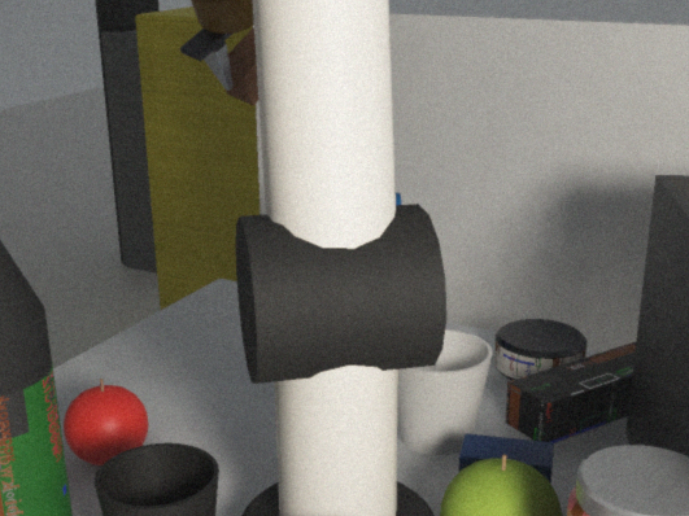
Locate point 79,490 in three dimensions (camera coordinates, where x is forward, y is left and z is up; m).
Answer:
(0.732, 0.201, -0.177)

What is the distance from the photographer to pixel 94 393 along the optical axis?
75.3cm

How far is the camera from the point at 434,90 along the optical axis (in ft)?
3.566

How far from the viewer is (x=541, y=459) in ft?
2.237

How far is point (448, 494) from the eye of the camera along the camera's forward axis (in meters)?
0.628

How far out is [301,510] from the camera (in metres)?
0.598

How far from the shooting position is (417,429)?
2.533ft

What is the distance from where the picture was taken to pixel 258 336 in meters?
0.528

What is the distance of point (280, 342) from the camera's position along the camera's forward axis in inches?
21.01

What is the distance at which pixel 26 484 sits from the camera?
22.82 inches
